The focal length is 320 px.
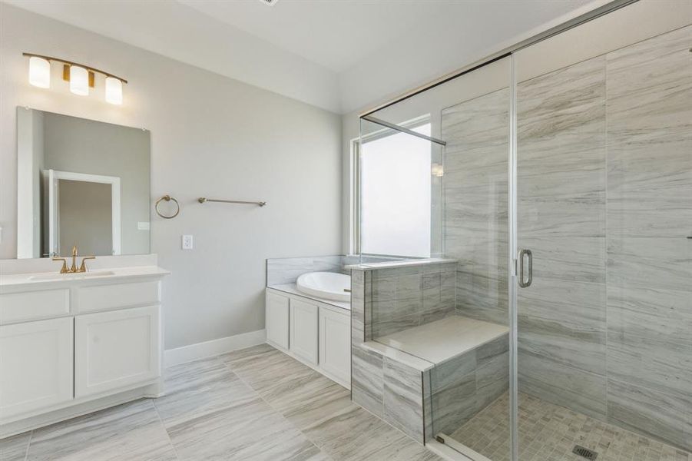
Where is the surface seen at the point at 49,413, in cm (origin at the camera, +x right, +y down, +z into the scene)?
(-169, 104, 185)

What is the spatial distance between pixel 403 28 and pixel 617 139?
189 cm

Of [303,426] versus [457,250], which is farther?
[457,250]

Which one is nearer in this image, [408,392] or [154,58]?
[408,392]

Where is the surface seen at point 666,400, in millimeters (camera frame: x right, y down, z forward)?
(1651, 877, 1669)

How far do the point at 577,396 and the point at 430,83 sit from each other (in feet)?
6.81

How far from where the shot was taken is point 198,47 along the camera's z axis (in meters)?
2.74

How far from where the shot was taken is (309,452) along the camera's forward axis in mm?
1646

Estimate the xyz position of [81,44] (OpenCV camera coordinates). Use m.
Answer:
(-1.88, -1.32, 2.30)

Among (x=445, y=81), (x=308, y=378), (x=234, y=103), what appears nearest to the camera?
(x=445, y=81)

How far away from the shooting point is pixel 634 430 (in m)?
1.71

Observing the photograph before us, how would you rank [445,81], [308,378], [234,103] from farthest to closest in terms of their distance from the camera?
[234,103] > [308,378] > [445,81]

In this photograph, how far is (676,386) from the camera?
5.40 feet

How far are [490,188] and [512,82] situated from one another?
1.96 feet

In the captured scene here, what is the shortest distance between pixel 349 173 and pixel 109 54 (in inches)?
92.3

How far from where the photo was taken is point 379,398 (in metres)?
1.94

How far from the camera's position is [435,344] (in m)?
1.96

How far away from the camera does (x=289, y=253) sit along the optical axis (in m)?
3.40

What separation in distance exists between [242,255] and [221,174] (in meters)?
0.77

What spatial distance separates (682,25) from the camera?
164cm

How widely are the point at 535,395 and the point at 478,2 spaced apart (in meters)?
2.59

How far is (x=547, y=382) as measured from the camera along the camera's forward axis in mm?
1843
